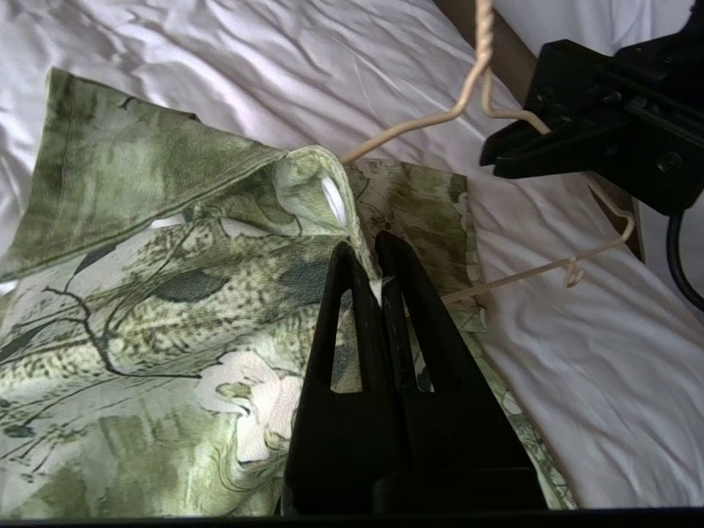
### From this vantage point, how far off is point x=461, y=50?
25.1 in.

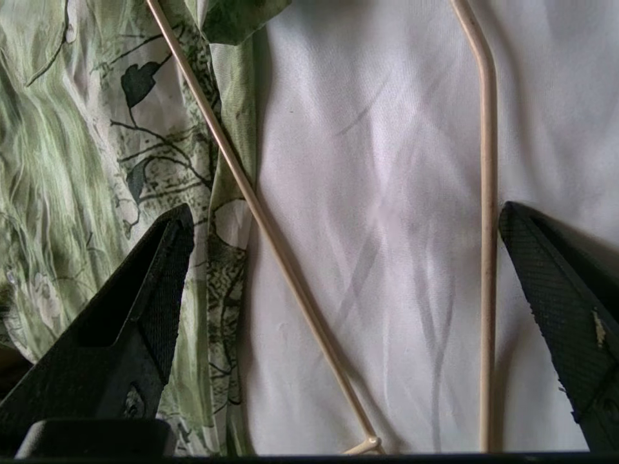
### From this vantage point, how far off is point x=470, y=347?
5.1 in.

